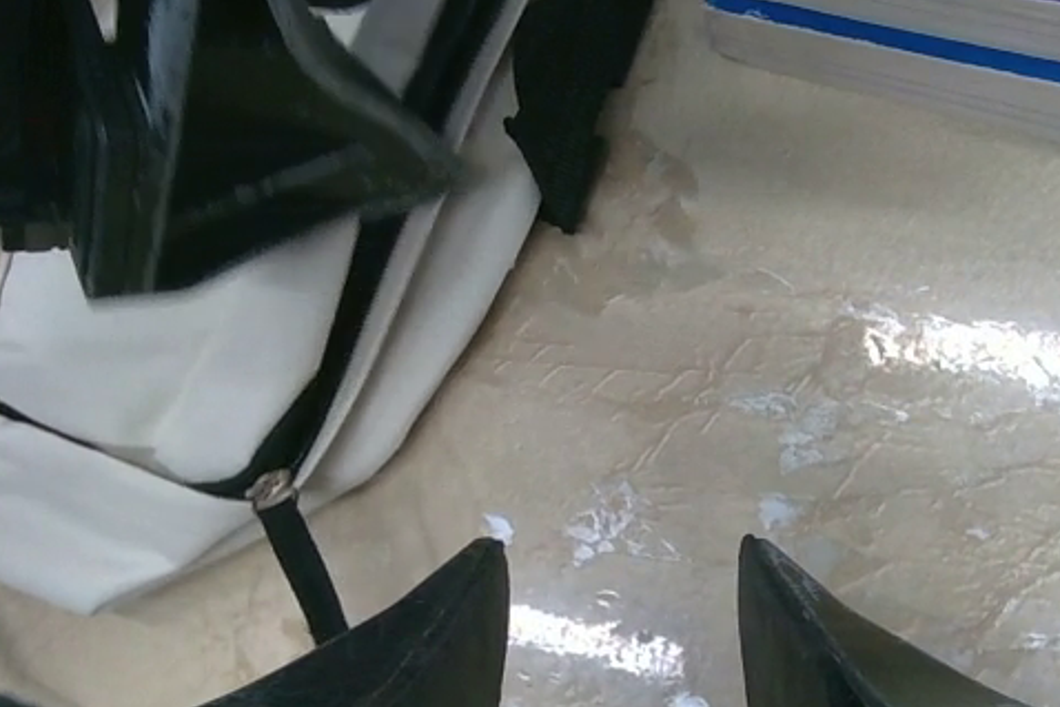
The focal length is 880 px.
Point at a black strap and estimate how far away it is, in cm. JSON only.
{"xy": [577, 36], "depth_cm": 21.4}
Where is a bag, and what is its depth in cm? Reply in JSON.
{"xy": [89, 446], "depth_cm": 27.6}
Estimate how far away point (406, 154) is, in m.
0.182
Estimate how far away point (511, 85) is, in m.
0.213
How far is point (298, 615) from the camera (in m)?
0.261
